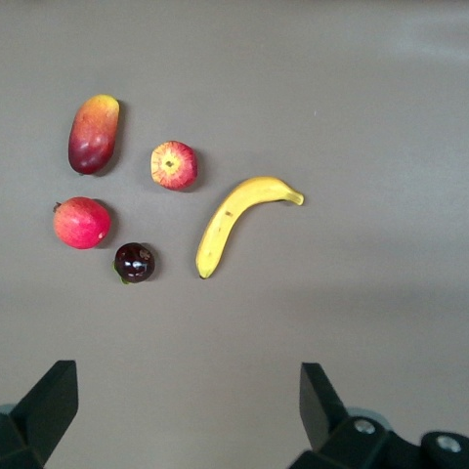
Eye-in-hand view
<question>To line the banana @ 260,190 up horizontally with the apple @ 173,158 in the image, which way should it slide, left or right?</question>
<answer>left</answer>
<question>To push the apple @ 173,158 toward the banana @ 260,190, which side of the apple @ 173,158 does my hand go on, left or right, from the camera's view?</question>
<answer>left</answer>
